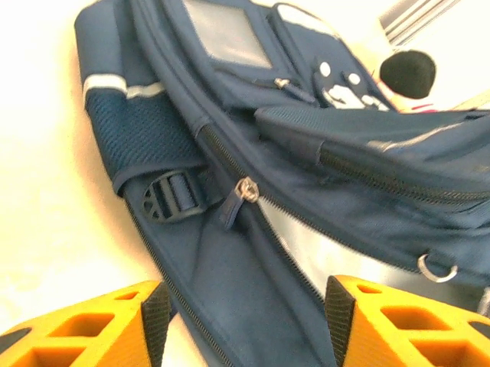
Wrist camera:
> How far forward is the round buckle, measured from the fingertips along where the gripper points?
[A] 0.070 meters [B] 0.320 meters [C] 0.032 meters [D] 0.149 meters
C
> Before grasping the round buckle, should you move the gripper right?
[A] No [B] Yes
B
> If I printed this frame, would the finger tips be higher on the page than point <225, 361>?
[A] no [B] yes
B
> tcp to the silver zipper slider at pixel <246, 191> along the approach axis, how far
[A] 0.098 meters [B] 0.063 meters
A
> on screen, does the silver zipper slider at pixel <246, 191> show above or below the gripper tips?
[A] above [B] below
A
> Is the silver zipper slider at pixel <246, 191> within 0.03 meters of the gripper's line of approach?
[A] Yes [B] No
A
